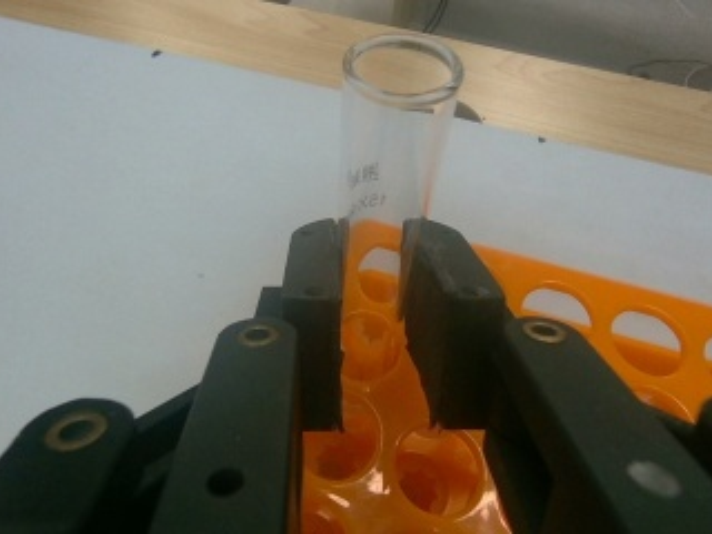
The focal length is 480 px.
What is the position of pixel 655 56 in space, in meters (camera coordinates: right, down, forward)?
(0.906, -0.638, 1.493)

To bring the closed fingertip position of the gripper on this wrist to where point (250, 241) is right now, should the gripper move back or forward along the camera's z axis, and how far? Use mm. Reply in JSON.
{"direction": "forward", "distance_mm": 74}

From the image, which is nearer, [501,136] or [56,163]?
[56,163]

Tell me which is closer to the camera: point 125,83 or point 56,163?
point 56,163

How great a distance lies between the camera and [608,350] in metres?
0.11

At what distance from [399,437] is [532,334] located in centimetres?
4.1

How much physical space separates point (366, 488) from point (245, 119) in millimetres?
180

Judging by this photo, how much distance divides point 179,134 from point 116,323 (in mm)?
96

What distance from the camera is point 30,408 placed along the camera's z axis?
145mm

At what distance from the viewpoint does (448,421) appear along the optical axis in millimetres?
83

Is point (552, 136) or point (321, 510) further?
point (552, 136)

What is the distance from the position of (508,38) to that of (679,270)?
1.50m

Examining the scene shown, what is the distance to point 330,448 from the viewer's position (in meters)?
0.10

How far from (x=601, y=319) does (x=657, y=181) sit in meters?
0.14

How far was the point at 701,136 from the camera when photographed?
0.884ft

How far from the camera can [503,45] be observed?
4.795ft

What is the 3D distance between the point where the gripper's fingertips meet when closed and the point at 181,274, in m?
0.09

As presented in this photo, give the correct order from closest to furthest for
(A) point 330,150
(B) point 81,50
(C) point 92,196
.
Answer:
(C) point 92,196 < (A) point 330,150 < (B) point 81,50

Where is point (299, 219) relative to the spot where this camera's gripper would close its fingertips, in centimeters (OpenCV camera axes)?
(-2.7, -2.8, 8.2)

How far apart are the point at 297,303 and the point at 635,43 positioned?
5.993 ft

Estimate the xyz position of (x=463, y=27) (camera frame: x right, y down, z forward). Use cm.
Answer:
(33.1, -73.7, 149.7)

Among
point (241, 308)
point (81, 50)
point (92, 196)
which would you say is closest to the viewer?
point (241, 308)

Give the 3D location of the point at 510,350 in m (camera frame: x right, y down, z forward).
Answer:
(0.023, 0.012, 0.073)

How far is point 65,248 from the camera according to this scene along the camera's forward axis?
178 millimetres

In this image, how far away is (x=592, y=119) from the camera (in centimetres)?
27.1

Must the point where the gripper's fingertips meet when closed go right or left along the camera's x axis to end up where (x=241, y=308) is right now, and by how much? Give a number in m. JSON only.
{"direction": "left", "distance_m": 0.045}

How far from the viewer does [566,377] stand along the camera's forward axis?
66 mm
